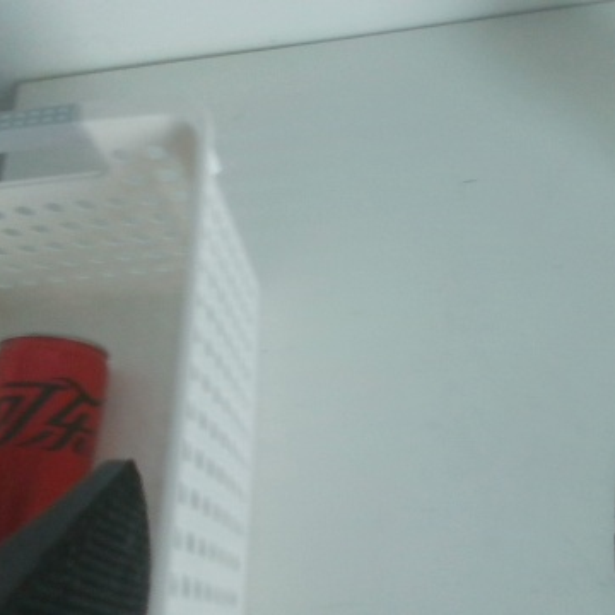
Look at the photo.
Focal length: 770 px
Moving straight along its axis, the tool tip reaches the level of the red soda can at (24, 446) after 8.0 inches.
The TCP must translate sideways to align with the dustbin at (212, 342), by 2.6 inches to the left.
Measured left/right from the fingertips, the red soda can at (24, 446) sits 6.2 inches to the left.
